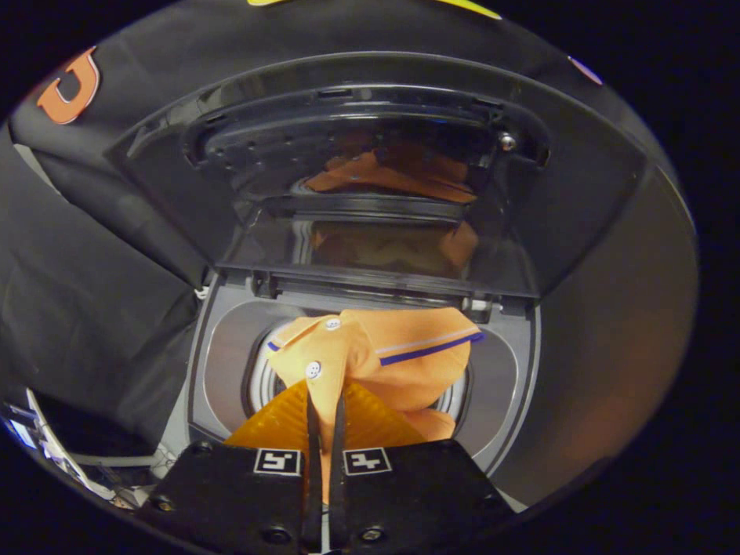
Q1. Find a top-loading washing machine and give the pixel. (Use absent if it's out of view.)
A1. (219,364)

